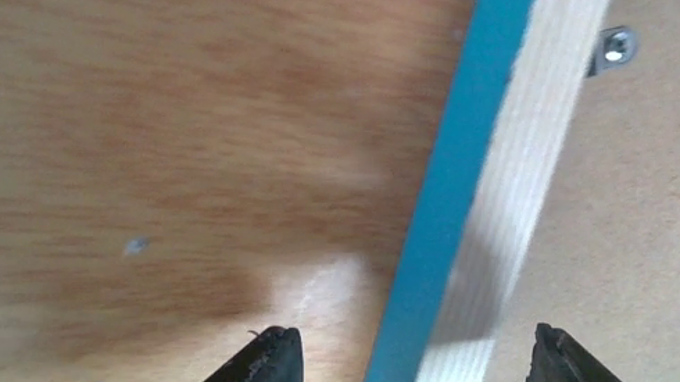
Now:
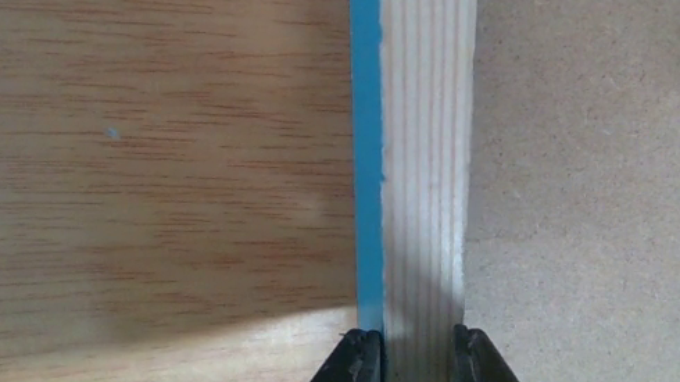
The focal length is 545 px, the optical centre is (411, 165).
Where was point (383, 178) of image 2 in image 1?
moved
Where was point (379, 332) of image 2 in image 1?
on the gripper
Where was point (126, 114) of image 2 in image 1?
out of view
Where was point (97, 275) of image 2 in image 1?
out of view
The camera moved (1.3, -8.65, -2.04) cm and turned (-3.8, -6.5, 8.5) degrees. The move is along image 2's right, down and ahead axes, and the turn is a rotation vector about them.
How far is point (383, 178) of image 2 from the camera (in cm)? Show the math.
Same point in image 1: it moved, so can't triangulate
Depth ≈ 8.3 cm
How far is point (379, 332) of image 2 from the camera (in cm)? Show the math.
Same point in image 1: it moves with the camera, so can't triangulate
Depth ≈ 9.2 cm
